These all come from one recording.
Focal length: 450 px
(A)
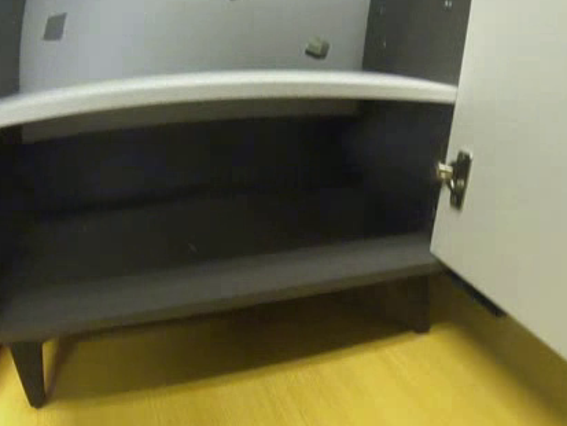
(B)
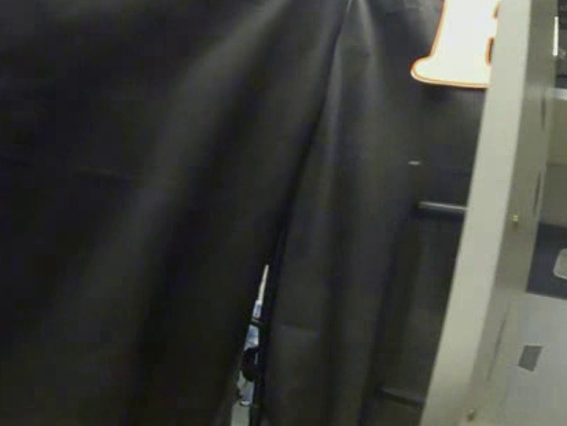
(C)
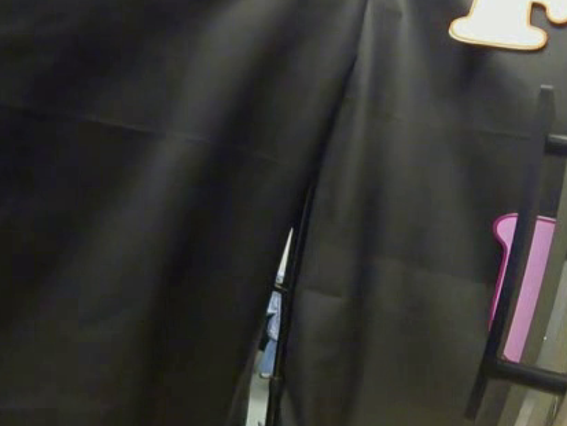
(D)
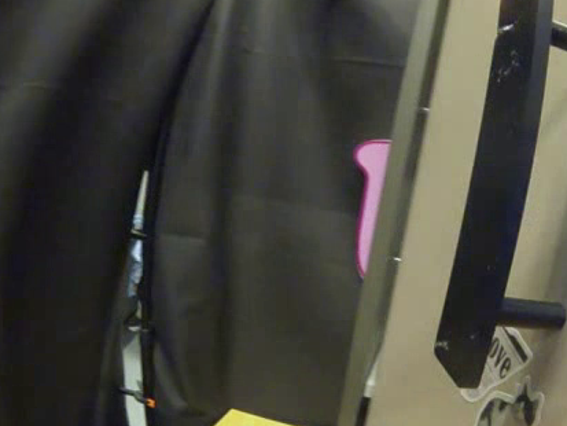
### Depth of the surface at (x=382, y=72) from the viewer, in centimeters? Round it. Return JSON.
{"estimate_cm": 72}

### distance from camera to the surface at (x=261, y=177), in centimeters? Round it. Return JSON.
{"estimate_cm": 77}

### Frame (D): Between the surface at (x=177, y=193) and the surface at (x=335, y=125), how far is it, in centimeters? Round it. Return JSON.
{"estimate_cm": 31}

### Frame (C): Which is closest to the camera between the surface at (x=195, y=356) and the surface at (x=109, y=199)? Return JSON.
{"estimate": "surface at (x=109, y=199)"}

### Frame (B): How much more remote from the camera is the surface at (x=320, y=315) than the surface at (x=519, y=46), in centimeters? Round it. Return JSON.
{"estimate_cm": 68}

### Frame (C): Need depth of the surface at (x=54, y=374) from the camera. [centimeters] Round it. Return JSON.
{"estimate_cm": 44}

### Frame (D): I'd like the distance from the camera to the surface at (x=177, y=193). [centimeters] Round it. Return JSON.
{"estimate_cm": 77}

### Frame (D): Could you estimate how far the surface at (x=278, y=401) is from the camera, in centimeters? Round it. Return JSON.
{"estimate_cm": 79}

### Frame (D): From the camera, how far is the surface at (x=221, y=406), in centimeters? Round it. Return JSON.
{"estimate_cm": 82}

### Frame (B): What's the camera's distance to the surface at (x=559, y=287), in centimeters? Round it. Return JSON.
{"estimate_cm": 54}

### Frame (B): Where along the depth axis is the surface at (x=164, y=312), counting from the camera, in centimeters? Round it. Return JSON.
{"estimate_cm": 65}

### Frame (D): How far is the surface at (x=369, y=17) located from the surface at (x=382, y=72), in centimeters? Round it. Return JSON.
{"estimate_cm": 13}

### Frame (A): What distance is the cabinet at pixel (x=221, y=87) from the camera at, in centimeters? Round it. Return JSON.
{"estimate_cm": 32}

